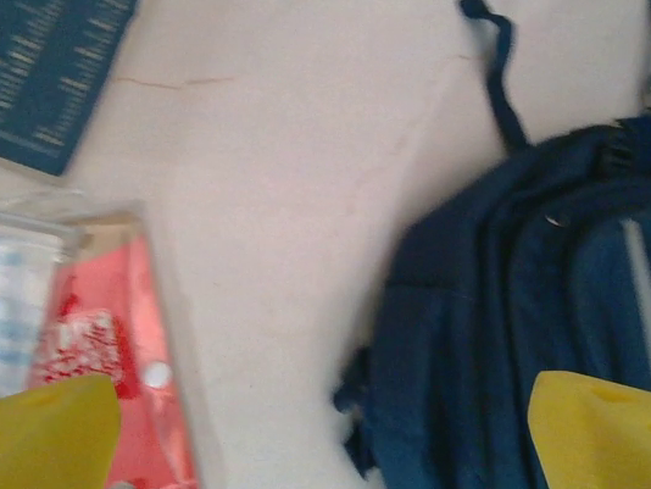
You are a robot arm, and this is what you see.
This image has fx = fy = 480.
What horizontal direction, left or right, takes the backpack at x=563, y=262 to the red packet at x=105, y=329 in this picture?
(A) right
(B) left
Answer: (B) left
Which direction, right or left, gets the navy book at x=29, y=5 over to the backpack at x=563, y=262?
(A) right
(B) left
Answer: (A) right
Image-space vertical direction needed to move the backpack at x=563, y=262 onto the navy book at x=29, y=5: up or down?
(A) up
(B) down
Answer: (A) up
